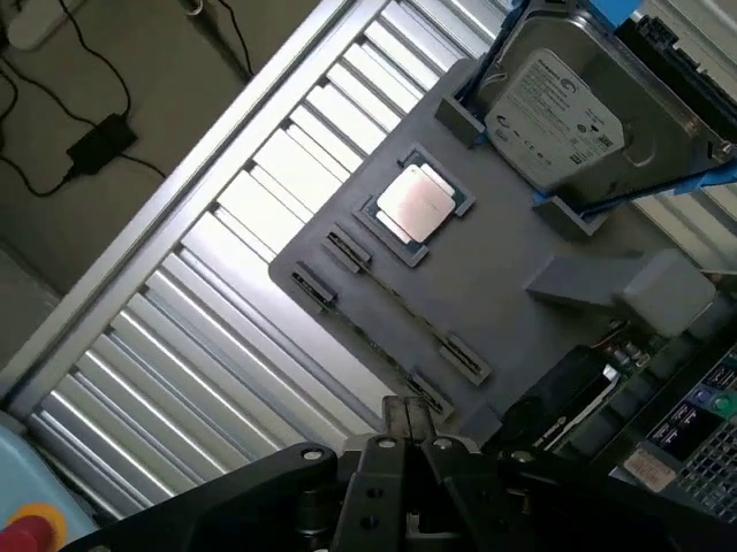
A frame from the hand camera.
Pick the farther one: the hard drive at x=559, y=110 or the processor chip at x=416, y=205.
The processor chip.

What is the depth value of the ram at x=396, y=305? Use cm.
It's about 31.9 centimeters away.

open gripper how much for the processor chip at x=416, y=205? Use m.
0.042 meters, roughly.

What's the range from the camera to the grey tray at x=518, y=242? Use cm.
Roughly 31.6 centimeters from the viewpoint.

